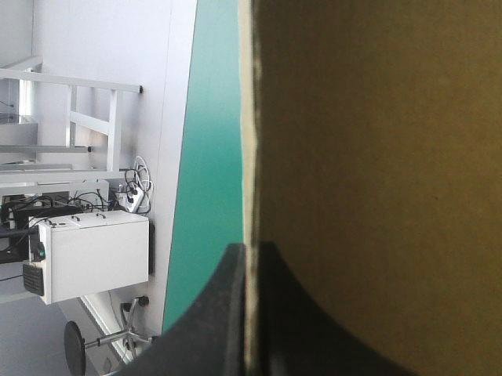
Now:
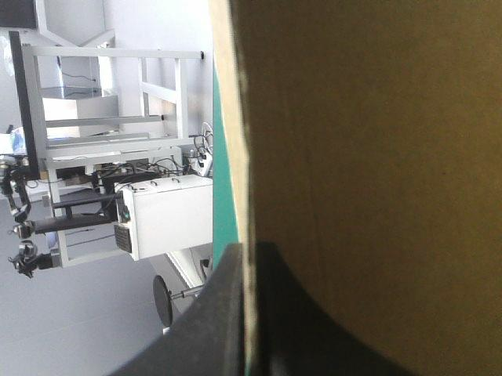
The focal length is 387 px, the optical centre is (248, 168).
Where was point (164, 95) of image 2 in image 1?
[94, 125]
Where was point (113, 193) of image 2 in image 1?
[26, 228]
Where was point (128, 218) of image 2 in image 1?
[42, 257]
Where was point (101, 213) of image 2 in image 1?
[9, 250]
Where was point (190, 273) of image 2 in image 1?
[108, 319]
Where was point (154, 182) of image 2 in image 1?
[76, 217]
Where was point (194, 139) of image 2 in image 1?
[125, 172]
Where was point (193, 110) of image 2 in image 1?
[126, 143]
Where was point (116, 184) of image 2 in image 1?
[31, 218]
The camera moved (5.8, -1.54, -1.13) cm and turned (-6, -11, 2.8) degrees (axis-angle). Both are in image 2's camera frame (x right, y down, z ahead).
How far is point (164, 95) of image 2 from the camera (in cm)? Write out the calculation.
In image 1: (94, 125)
Lens distortion: small
Corrected for the turn = (94, 125) rotated by (6, 11, -2.8) degrees = (170, 92)
Parallax in x = 170 − 164 = 6 px, too small to triangulate
Depth ≈ 284.4 cm
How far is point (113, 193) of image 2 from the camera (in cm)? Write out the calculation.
In image 1: (26, 228)
Lens distortion: small
Corrected for the turn = (26, 228) rotated by (6, 11, -2.8) degrees = (120, 192)
Parallax in x = 120 − 113 = 7 px, too small to triangulate
Depth ≈ 259.8 cm
